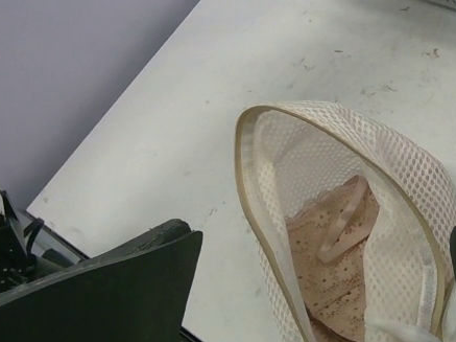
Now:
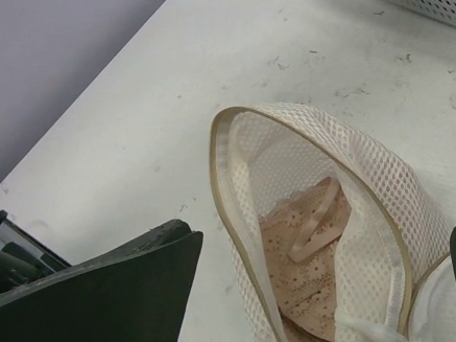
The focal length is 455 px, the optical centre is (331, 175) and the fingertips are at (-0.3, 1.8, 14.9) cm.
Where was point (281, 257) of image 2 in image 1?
[309, 258]
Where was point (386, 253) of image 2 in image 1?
[416, 252]
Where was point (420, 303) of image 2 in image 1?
[453, 303]
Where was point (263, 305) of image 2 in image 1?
[290, 306]
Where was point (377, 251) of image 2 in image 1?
[407, 249]
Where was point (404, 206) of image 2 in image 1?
[434, 203]
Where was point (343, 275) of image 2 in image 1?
[373, 275]
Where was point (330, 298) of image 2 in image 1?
[360, 299]
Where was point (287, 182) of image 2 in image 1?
[314, 182]
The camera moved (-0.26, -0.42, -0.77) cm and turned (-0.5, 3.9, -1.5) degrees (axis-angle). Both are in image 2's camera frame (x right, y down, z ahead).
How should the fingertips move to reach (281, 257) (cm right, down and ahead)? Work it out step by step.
Match in image 1: (309, 258)
Lens distortion: small
Corrected for the turn = (309, 258) rotated by (0.5, -3.9, 1.5) degrees = (276, 253)
Disparity in x = 276 - 281 = -5 px, too small to triangulate
Depth ≈ 34.7 cm
Right of the camera = (x - centre x) * depth / focal length = (281 - 331) * 34.7 / 455 = -3.8 cm
Down from the camera = (y - centre y) * depth / focal length = (257 - 175) * 34.7 / 455 = 6.3 cm
From the fingertips = (right, down, depth) - fingertips = (-3.8, 6.3, 34.7) - (-0.3, 1.8, 14.9) = (-3.5, 4.5, 19.8) cm
Between the fingers? no
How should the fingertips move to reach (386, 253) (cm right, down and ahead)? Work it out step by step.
Match in image 1: (416, 252)
Lens distortion: small
Corrected for the turn = (416, 252) rotated by (0.5, -3.9, 1.5) degrees = (382, 249)
Disparity in x = 382 - 386 = -4 px, too small to triangulate
Depth ≈ 27.7 cm
Right of the camera = (x - centre x) * depth / focal length = (386 - 331) * 27.7 / 455 = 3.3 cm
Down from the camera = (y - centre y) * depth / focal length = (253 - 175) * 27.7 / 455 = 4.7 cm
From the fingertips = (right, down, depth) - fingertips = (3.3, 4.7, 27.7) - (-0.3, 1.8, 14.9) = (3.6, 2.9, 12.8) cm
Between the fingers? no
